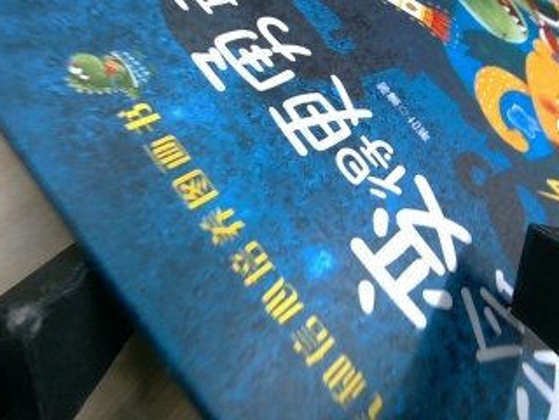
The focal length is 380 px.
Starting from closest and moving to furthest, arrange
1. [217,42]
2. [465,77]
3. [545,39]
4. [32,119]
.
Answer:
1. [32,119]
2. [217,42]
3. [465,77]
4. [545,39]

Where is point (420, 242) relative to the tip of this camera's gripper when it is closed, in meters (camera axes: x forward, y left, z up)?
(-0.029, -0.017, 0.000)

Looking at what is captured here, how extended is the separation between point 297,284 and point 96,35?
66 mm

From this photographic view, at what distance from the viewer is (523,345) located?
81 millimetres

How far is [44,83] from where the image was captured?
71 mm

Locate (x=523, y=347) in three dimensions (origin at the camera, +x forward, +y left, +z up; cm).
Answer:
(8.1, -5.4, -3.0)

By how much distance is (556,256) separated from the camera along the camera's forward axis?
74 mm

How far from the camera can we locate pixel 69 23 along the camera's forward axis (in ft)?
0.260

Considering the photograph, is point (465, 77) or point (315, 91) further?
point (465, 77)

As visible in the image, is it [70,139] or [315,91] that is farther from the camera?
[315,91]

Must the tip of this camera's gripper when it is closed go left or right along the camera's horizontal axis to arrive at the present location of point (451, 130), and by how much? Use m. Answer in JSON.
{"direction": "right", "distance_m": 0.036}

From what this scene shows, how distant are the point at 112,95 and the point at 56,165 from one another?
18mm

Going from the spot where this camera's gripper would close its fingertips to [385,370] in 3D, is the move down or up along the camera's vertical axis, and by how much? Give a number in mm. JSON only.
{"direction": "down", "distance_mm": 21}

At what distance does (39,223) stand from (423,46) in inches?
5.29

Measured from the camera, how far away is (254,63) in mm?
92

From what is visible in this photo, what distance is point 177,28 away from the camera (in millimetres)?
89

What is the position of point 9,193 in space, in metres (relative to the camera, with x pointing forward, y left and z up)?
(0.107, 0.075, 0.005)

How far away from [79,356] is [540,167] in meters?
0.137

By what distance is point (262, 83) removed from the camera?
0.295 ft

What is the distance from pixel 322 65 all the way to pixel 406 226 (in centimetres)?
4.8

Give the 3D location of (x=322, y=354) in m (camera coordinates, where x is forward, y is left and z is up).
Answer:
(0.065, -0.007, -0.025)

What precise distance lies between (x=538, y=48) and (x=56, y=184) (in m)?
0.209

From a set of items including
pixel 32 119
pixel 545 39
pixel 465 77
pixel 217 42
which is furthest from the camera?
pixel 545 39

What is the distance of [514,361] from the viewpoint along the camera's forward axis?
0.079 meters

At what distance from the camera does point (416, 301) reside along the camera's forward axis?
7.6cm

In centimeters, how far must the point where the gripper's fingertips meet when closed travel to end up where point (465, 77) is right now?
7.8

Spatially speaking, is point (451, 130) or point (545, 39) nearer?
point (451, 130)
